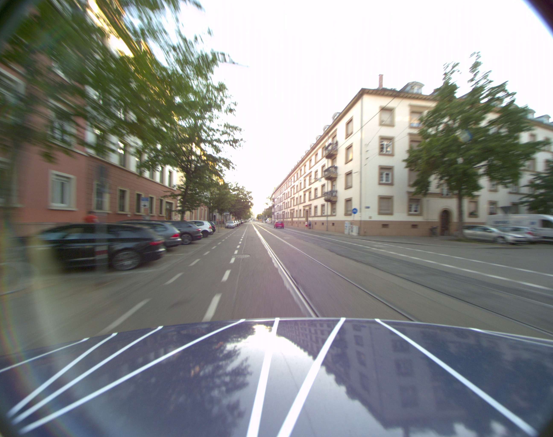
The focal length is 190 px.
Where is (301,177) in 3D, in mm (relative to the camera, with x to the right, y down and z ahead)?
(5966, -9471, 44974)

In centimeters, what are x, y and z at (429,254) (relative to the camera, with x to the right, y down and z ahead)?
(814, 191, 1026)

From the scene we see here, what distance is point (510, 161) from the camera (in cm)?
1311

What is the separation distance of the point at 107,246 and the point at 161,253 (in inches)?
58.6

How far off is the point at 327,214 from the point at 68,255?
2762 cm

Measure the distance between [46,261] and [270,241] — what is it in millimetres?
11044

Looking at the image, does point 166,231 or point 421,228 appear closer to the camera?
point 166,231

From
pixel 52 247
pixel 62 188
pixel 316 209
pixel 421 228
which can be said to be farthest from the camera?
pixel 316 209

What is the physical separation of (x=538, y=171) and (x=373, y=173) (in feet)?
87.2

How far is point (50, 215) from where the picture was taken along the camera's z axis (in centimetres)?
957

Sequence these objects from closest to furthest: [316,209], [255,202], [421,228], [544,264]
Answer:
[544,264] → [421,228] → [316,209] → [255,202]

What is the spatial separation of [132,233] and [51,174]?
756 cm

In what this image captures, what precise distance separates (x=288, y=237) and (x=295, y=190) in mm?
34329

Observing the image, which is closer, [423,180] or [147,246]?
[147,246]

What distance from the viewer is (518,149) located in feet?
43.4

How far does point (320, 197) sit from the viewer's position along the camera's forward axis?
32.9 m

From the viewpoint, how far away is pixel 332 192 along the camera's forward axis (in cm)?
2655

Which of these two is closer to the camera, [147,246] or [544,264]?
[147,246]

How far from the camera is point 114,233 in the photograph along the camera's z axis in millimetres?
6023

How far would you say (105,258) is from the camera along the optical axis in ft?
15.1

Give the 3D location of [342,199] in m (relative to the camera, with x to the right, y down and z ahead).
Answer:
(8.46, -2.47, 24.68)

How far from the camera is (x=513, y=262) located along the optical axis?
27.1ft

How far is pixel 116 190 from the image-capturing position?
14106 millimetres
